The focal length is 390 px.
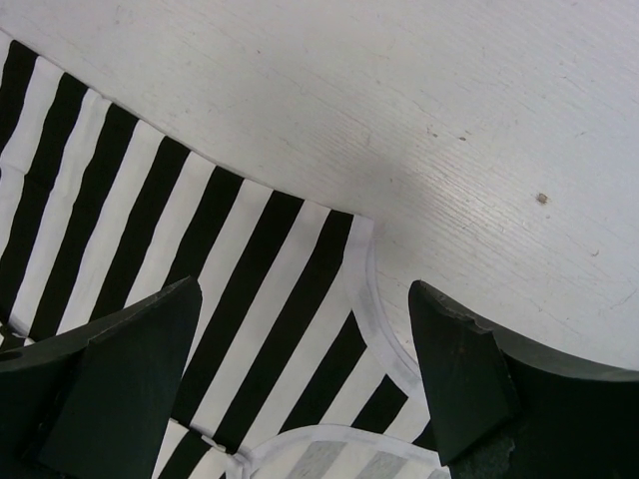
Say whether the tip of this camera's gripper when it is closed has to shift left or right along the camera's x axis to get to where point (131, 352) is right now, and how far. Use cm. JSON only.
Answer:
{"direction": "left", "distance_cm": 4.0}

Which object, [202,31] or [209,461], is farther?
[209,461]

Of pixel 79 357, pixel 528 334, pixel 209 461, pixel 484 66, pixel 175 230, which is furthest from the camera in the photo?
pixel 209 461

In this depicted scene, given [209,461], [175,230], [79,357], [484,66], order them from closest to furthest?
[79,357] < [484,66] < [175,230] < [209,461]

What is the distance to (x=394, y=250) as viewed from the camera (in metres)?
0.235

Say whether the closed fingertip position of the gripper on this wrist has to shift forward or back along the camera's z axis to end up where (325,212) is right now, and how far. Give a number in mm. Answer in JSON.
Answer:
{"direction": "forward", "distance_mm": 87}

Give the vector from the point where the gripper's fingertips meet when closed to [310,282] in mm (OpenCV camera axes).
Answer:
(0, 7, 97)

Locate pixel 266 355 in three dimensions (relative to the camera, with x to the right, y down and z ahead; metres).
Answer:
(-0.036, 0.074, 0.260)

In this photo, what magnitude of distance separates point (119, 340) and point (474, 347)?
8.2 cm

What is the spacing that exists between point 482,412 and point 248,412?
22.1cm

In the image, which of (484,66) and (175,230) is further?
(175,230)

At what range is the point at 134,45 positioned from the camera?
0.234 meters

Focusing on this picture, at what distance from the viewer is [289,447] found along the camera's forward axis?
27.2 centimetres

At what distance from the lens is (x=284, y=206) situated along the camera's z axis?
0.239m

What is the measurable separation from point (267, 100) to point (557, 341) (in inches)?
8.82

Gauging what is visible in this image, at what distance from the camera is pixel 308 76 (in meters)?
0.223

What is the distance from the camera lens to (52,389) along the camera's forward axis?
0.224 ft

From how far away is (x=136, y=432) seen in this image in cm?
9.9

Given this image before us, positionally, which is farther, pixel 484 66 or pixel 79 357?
pixel 484 66

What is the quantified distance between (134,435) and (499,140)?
0.216 metres

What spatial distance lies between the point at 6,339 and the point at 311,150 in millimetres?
260

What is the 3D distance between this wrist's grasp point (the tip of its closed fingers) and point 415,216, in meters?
0.107

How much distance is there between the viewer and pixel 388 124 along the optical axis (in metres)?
0.222

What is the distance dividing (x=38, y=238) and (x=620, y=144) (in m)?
0.365

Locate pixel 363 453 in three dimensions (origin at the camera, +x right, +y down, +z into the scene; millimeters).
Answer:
(30, 142, 264)

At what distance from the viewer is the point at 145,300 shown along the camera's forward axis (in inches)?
4.61

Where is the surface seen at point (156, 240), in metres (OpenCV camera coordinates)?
(-0.108, -0.003, 0.256)
